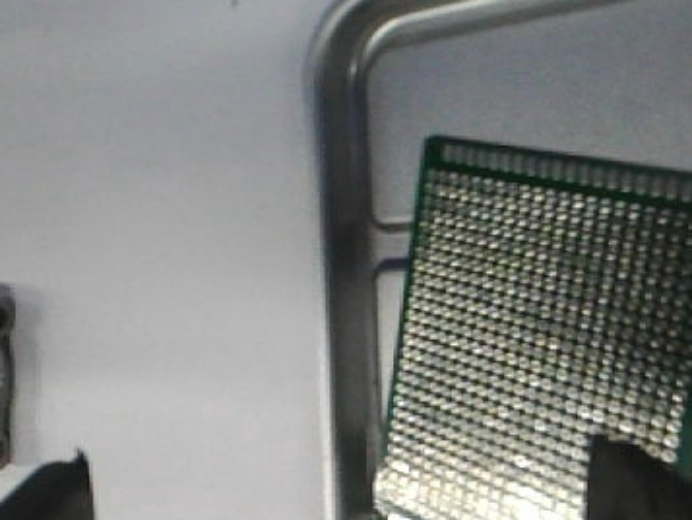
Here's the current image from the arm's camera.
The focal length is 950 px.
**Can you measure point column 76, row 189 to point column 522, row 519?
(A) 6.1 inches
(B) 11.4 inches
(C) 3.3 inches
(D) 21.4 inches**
(A)

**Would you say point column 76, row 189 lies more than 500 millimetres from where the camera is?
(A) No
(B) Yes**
(A)

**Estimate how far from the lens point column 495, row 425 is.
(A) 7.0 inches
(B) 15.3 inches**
(A)

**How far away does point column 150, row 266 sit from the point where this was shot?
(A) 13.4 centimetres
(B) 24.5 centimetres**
(B)

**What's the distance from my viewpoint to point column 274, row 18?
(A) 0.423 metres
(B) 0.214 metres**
(B)

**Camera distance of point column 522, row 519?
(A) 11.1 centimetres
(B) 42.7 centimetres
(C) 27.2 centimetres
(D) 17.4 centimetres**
(D)

